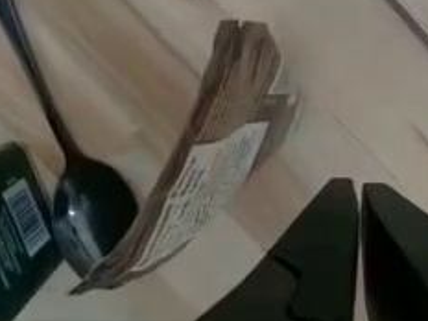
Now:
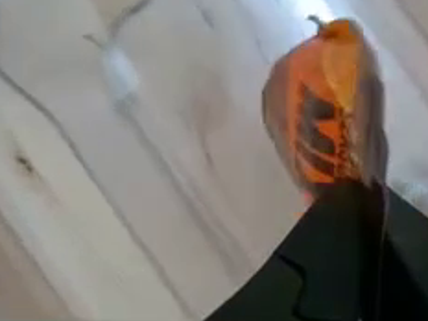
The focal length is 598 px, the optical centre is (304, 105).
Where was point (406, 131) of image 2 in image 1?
out of view
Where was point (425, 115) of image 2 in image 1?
out of view
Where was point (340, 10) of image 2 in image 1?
out of view
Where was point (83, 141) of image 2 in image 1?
out of view
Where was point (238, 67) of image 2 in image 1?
out of view
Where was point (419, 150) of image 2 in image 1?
out of view
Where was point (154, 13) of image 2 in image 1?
out of view
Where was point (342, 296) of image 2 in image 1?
on the gripper
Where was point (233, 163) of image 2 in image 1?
out of view
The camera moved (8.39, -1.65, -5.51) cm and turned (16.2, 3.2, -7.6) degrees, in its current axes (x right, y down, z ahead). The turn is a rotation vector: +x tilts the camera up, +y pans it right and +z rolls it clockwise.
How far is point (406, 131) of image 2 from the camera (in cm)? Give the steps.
Same point in image 1: out of view, so can't triangulate
Depth by eye ≈ 31.0 cm
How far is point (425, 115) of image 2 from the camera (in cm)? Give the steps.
Same point in image 1: out of view, so can't triangulate
Depth by eye ≈ 31.1 cm
